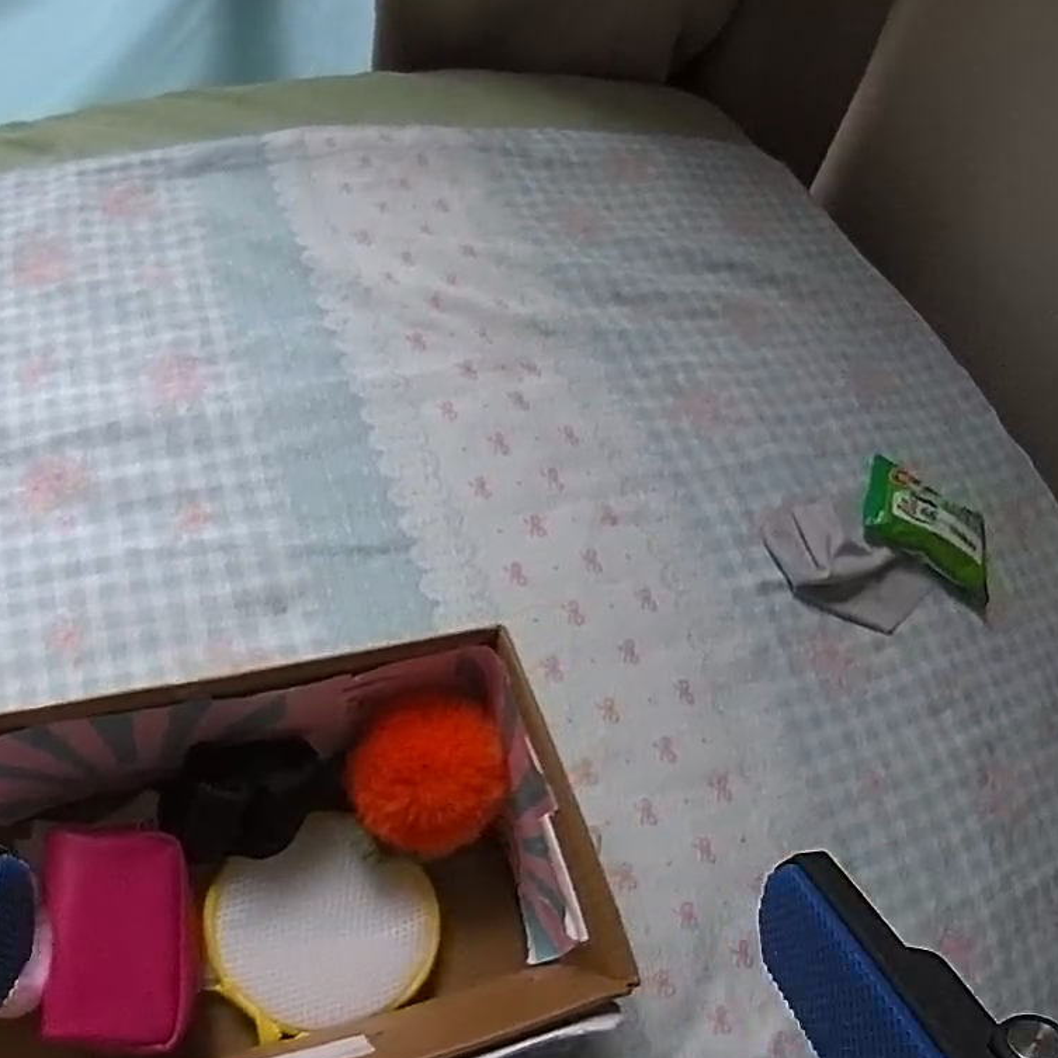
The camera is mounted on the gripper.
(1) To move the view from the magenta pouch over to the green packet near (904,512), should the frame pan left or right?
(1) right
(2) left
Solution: (1) right
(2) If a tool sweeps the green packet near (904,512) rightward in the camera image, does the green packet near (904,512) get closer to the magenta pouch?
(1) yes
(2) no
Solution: (2) no
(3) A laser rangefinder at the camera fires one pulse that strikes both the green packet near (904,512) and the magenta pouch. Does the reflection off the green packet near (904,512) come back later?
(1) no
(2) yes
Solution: (2) yes
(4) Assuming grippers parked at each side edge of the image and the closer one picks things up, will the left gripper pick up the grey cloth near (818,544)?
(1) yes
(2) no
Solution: (2) no
